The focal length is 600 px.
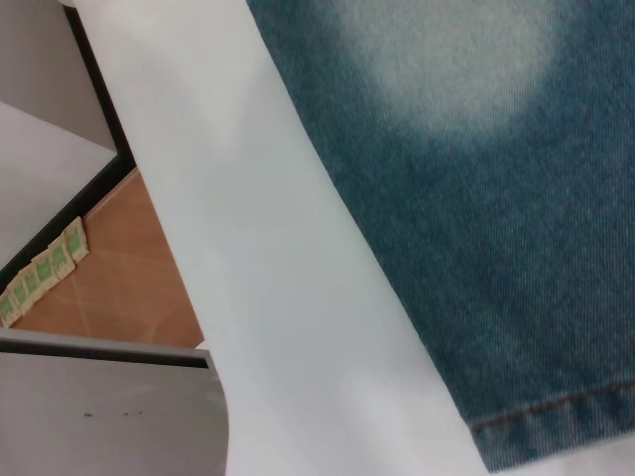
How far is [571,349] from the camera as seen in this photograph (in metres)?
0.219

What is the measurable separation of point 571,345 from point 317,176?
0.135m

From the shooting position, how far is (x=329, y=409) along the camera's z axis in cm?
25.7

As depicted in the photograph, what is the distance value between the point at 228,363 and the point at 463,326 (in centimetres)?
11.4

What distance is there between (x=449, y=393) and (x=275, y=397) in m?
0.080

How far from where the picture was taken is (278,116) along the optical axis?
30.8 centimetres

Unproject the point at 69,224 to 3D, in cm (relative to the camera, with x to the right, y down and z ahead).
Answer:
(-64.5, -3.8, 153.9)

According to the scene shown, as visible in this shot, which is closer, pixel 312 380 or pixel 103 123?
pixel 312 380

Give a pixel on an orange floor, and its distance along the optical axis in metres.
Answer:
[110,287], 1.400 metres

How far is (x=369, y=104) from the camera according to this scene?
11.35 inches

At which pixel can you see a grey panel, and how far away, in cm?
(99, 407), 53.0 cm

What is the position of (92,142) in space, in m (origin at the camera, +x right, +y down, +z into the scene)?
(-0.531, -0.224, 1.390)

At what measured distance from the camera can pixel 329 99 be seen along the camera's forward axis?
298mm

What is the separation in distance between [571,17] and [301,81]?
0.128 meters

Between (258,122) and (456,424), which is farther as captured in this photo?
(258,122)

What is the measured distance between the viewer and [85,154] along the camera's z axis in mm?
1407

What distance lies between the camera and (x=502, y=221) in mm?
244

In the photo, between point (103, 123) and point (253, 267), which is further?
point (103, 123)

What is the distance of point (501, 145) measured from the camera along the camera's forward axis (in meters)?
0.252
